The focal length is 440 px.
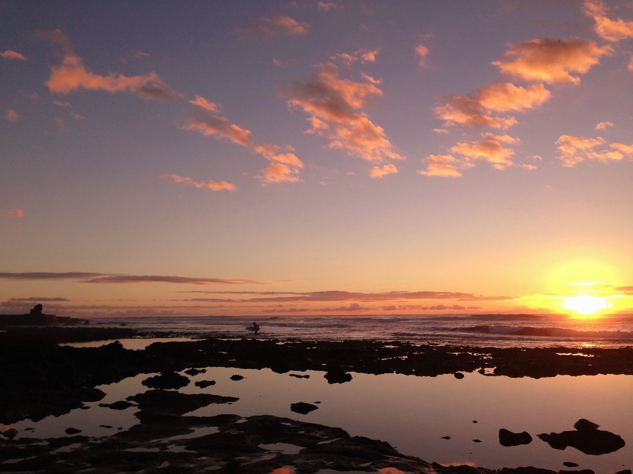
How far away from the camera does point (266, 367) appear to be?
27.5m

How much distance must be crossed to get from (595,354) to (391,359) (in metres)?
16.8

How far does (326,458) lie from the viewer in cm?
1062

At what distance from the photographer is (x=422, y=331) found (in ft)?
239

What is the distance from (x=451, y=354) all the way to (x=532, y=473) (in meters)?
25.0

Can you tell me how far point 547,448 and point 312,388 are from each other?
11.0 meters

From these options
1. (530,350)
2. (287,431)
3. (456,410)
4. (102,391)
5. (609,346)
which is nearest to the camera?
(287,431)

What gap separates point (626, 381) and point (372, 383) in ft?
43.7

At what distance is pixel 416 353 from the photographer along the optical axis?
3478 centimetres

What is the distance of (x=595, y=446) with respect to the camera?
1173 cm

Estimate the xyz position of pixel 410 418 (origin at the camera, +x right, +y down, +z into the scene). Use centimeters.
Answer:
(323, 622, 1496)

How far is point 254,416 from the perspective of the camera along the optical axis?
14.4m

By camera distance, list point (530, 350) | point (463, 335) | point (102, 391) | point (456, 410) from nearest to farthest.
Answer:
point (456, 410), point (102, 391), point (530, 350), point (463, 335)

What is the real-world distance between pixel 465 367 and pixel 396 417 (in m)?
13.9

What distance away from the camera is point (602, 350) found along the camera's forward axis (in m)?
37.4

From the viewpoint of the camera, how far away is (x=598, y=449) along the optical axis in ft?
38.1

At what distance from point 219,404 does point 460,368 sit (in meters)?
16.4

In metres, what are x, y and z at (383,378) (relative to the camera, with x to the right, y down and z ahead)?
(3.65, 7.70, 23.77)

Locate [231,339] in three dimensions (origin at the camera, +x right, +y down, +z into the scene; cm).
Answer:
(-1006, 1215, 5178)

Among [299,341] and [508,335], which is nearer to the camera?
[299,341]

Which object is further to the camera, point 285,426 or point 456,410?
point 456,410

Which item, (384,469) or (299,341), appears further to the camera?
(299,341)

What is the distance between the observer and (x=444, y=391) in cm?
2005
